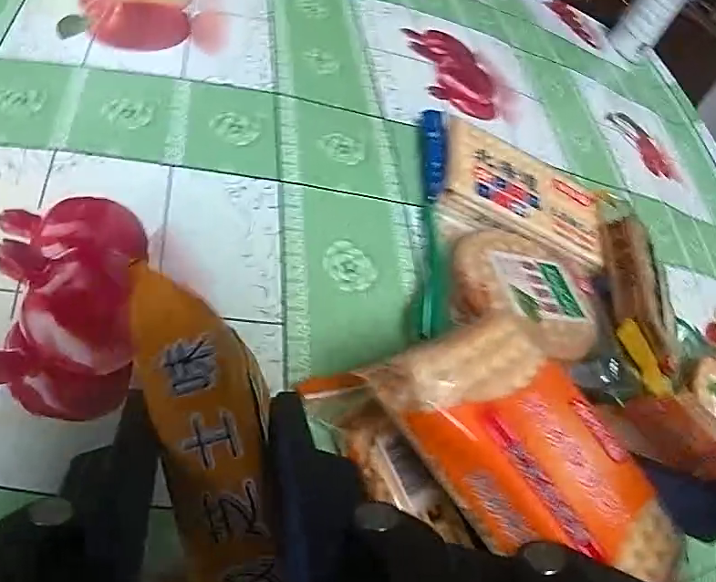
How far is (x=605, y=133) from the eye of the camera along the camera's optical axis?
1.319ft

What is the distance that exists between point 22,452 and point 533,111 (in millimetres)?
360

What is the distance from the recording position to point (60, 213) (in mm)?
185

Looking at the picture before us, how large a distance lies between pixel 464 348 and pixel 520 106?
257mm

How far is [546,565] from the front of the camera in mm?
73

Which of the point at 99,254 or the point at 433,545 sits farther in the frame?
the point at 99,254

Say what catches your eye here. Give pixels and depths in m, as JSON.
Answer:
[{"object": "mustard-yellow snack packet", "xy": [217, 489], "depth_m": 0.102}, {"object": "fruit-print tablecloth", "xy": [126, 106], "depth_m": 0.224}]

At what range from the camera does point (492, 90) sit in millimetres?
356

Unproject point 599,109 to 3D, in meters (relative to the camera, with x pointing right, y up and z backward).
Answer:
(0.209, 0.144, -0.422)

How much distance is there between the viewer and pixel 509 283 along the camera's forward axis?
224 millimetres

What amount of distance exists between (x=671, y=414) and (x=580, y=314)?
2.67 inches

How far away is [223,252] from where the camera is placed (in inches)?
8.17

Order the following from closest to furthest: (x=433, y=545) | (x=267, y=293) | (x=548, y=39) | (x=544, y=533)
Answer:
(x=433, y=545)
(x=544, y=533)
(x=267, y=293)
(x=548, y=39)

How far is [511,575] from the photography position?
0.076 meters

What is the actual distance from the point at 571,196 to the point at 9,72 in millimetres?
292

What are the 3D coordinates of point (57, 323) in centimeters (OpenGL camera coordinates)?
(-9.8, -1.1, -16.6)

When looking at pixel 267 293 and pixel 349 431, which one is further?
pixel 267 293

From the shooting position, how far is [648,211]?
1.217 ft
